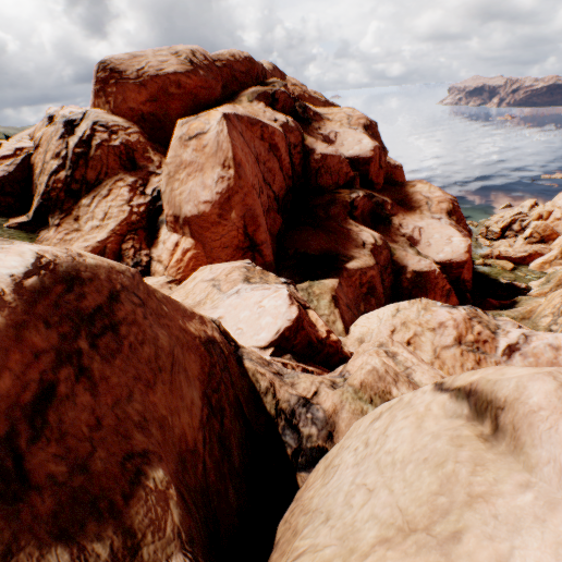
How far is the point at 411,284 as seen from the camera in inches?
1289

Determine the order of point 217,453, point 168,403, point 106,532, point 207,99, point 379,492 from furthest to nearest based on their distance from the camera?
1. point 207,99
2. point 217,453
3. point 168,403
4. point 379,492
5. point 106,532

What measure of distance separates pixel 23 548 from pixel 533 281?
5841 centimetres

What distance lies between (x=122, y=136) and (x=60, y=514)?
119 ft

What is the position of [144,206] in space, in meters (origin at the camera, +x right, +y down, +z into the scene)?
(-11.99, -6.56, 30.92)

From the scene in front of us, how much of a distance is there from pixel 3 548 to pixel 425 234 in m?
40.9

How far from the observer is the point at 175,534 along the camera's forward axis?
5.25ft

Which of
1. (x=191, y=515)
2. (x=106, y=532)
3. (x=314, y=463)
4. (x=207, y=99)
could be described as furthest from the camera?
(x=207, y=99)

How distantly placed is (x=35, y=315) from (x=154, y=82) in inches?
1522

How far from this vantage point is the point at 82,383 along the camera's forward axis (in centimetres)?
182

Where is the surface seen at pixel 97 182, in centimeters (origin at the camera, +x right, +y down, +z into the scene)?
(-1661, -893, 3198)

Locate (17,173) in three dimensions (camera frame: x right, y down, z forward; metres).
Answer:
(-26.07, -10.64, 35.14)

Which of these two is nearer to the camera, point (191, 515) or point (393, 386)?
point (191, 515)

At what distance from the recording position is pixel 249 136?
29743 millimetres

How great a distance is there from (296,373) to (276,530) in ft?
8.66

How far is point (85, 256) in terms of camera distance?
2.48 m

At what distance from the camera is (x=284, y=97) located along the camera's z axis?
4007 centimetres

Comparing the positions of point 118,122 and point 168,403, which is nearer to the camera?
point 168,403

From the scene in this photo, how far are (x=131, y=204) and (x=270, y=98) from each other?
20.3 meters

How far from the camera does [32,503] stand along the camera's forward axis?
1273 millimetres

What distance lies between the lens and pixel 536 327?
28890 millimetres

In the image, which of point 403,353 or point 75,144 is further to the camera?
point 75,144

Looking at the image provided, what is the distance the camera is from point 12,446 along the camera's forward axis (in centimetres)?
137
